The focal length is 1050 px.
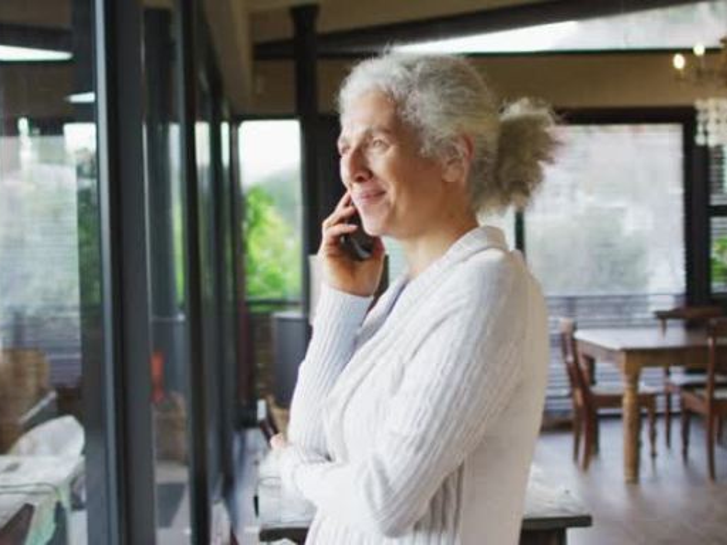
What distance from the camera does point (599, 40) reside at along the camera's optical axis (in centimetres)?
787

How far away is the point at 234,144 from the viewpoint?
8063 millimetres

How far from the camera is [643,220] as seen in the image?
870cm

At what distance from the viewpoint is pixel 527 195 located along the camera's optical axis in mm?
1505

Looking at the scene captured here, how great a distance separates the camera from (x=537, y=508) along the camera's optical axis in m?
2.45

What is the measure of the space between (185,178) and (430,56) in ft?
8.16

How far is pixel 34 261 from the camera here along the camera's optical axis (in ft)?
6.23

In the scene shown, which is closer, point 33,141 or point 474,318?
point 474,318

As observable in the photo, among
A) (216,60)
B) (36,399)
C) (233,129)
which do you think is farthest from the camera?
(233,129)

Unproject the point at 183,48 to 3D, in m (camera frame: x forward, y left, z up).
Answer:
(3.68, 0.63, 0.79)

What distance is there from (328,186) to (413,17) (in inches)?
61.5

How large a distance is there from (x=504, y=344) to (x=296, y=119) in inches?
275

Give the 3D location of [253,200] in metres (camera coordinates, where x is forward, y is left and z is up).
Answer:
(8.39, 0.88, 0.58)

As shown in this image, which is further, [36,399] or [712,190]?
[712,190]

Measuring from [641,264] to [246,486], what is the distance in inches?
158

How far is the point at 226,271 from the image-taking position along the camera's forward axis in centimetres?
648

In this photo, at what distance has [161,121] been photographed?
3.36m

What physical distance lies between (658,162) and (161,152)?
6191mm

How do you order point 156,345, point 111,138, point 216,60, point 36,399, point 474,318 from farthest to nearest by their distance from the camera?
1. point 216,60
2. point 156,345
3. point 111,138
4. point 36,399
5. point 474,318

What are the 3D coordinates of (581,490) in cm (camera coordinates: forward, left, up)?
(610, -126, -126)

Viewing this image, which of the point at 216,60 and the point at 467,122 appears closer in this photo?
the point at 467,122

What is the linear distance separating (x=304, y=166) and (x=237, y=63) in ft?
2.67

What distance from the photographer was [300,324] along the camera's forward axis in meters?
6.96
